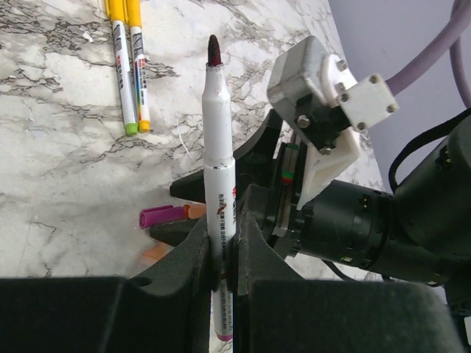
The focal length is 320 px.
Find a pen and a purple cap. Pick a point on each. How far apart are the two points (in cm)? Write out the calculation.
Pen: pixel (114, 15), depth ≈ 27.7 cm
Purple cap: pixel (164, 214), depth ≈ 26.4 cm
Gap in the image plane ≈ 17.9 cm
Depth gap = 27.7 - 26.4 = 1.3 cm
Straight-line distance = √(gap in the image plane² + depth gap²) = √(17.9² + 1.3²) = 17.9 cm
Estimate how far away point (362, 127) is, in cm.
13.5
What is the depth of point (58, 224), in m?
0.212
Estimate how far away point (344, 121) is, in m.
0.139
